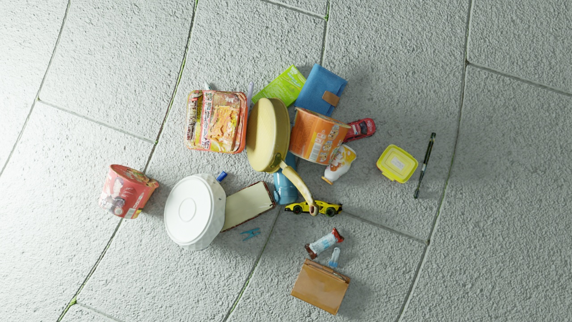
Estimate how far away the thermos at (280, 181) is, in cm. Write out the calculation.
Edges: (287, 152), (289, 204)
True span parallel to the image plane: about 13.8 cm
Apparent span = sqrt((289 - 287)^2 + (204 - 152)^2) = 52 px
Focal length: about 410 px
Distance from the camera = focal length * true span / apparent span = 410 * 13.8 / 52 = 108.8 cm
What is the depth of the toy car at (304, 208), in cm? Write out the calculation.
Edges: (286, 205), (342, 210)
True span parallel to the image plane: about 14.9 cm
Apparent span = sqrt((342 - 286)^2 + (210 - 205)^2) = 56 px
Distance from the camera = focal length * true span / apparent span = 410 * 14.9 / 56 = 109.1 cm
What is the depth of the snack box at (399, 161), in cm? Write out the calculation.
Edges: (381, 154), (411, 175)
True span parallel to the image plane: about 9.6 cm
Apparent span = sqrt((411 - 381)^2 + (175 - 154)^2) = 37 px
Distance from the camera = focal length * true span / apparent span = 410 * 9.6 / 37 = 106.4 cm
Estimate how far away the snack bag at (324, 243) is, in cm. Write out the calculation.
Edges: (308, 253), (339, 233)
True span parallel to the image plane: about 9.8 cm
Apparent span = sqrt((339 - 308)^2 + (253 - 233)^2) = 37 px
Distance from the camera = focal length * true span / apparent span = 410 * 9.8 / 37 = 108.6 cm
